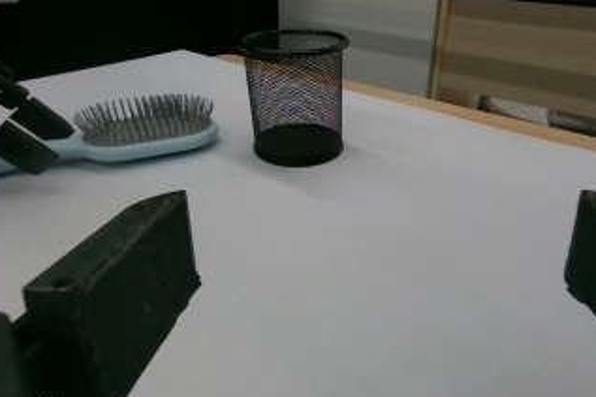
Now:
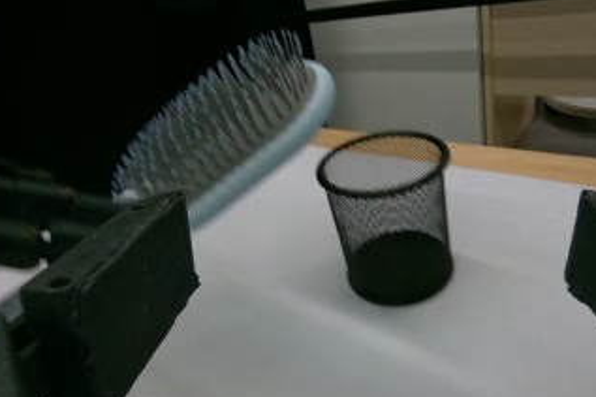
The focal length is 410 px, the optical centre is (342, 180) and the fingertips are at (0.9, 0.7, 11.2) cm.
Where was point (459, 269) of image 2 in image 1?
[346, 152]
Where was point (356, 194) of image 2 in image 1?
[266, 55]
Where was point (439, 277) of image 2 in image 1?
[327, 151]
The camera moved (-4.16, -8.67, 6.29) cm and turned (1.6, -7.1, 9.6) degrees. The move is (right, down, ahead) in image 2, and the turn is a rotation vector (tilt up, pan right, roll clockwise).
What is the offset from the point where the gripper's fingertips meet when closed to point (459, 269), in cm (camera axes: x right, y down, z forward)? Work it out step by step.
In image 1: (346, 152)
Lens distortion: small
Corrected for the turn = (346, 152) rotated by (-1.6, 7.1, -9.6) degrees = (393, 159)
Shift in y = 159 - 269 = -110 px
Pixels from centre = 159 - 180 = -21 px
Depth = (focal length × move down - pixels from centre × move ahead) / shift = (410 × (-8.67) - (-21) × 6.29) / (-110) = (-3554.7 - (-132.09)) / (-110) = -3422.61 / (-110) = 31.1 cm
Right of the camera = (x - centre x) × depth / focal length = (459 - 342) × 31.1 / 410 = 8.9 cm
Down from the camera = (y - centre y) × depth / focal length = (269 - 180) × 31.1 / 410 = 6.8 cm
From the fingertips = (right, down, depth) - fingertips = (8.9, 6.8, 31.1) - (0.9, 0.7, 11.2) = (8.0, 6.1, 19.9) cm
Would closing now pinch that exact spot? no
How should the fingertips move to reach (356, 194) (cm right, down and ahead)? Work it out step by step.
In image 1: (266, 55)
Lens distortion: small
Corrected for the turn = (266, 55) rotated by (-1.6, 7.1, -9.6) degrees = (300, 79)
Shift in y = 79 - 194 = -115 px
Pixels from centre = 79 - 180 = -101 px
Depth = (focal length × move down - pixels from centre × move ahead) / shift = (410 × (-8.67) - (-101) × 6.29) / (-115) = (-3554.7 - (-635.29)) / (-115) = -2919.41 / (-115) = 25.4 cm
Right of the camera = (x - centre x) × depth / focal length = (356 - 342) × 25.4 / 410 = 0.9 cm
Down from the camera = (y - centre y) × depth / focal length = (194 - 180) × 25.4 / 410 = 0.9 cm
From the fingertips = (right, down, depth) - fingertips = (0.9, 0.9, 25.4) - (0.9, 0.7, 11.2) = (0.0, 0.2, 14.2) cm
Would closing now pinch that exact spot? no
